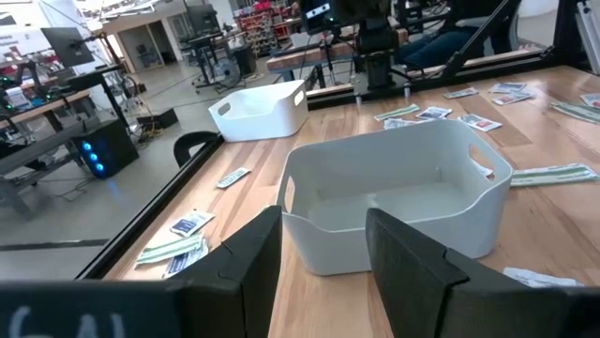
1. Depth-wise, the surface at column 100, row 198 or the surface at column 228, row 38: which comes first?
the surface at column 100, row 198
2. Let me know the depth of the surface at column 256, row 27. A rough figure will do. Don't use digits.
three hundred eighty-two centimetres
3. Determine whether the surface at column 0, row 139 or the surface at column 123, row 111 is closer to the camera.
the surface at column 0, row 139
4. Find the depth of the surface at column 147, row 163. A rough figure will do. Don't use digits.
three hundred eleven centimetres
5. How far is the surface at column 389, row 110 from where the picture was taken? A rough figure will do. Don't use digits.
sixty-three centimetres
